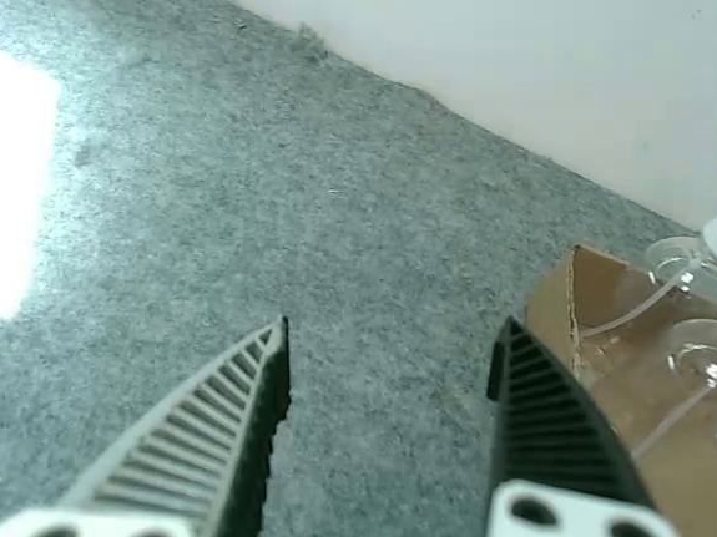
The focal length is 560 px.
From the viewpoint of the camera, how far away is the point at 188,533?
0.072 meters

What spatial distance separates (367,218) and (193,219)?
0.117m

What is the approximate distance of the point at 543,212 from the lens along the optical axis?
17.96 inches

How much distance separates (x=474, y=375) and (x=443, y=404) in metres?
0.029

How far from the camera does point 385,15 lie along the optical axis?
20.31 inches

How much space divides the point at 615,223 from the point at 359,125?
0.755 ft

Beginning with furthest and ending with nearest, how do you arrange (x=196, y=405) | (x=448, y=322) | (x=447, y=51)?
(x=447, y=51), (x=448, y=322), (x=196, y=405)

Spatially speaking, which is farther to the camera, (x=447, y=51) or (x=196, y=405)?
(x=447, y=51)

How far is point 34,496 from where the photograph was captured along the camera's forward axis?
0.236 meters

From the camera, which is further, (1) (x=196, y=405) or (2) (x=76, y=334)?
(2) (x=76, y=334)

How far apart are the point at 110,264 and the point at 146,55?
8.23 inches

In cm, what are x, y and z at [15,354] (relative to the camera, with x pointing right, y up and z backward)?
(-16.5, -4.1, -27.3)

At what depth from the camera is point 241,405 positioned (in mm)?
101

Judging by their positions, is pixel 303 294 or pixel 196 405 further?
pixel 303 294

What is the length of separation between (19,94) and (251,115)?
157mm

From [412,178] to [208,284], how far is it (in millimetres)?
182

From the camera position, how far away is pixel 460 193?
437 millimetres

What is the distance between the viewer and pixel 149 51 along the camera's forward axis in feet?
1.468

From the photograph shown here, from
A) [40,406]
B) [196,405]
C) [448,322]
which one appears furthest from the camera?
[448,322]

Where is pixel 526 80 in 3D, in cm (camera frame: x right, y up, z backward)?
(15.1, 16.9, -50.7)

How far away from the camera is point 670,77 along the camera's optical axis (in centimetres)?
46.0

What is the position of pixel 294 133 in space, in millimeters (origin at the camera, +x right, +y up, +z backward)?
(-49, 103, -430)

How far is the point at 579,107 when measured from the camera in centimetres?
50.5
